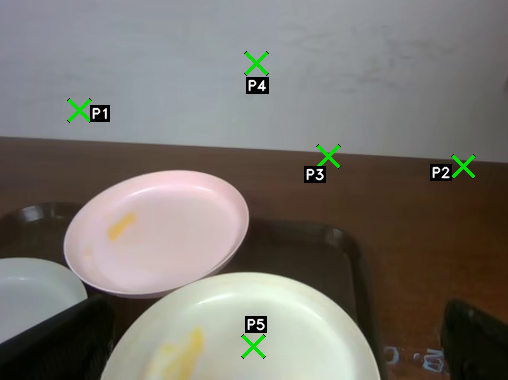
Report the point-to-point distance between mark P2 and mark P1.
684 millimetres
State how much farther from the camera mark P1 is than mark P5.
353 millimetres
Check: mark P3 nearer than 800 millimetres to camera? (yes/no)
Yes
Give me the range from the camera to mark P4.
557 millimetres
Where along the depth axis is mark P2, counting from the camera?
576 millimetres
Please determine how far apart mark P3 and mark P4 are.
200 millimetres
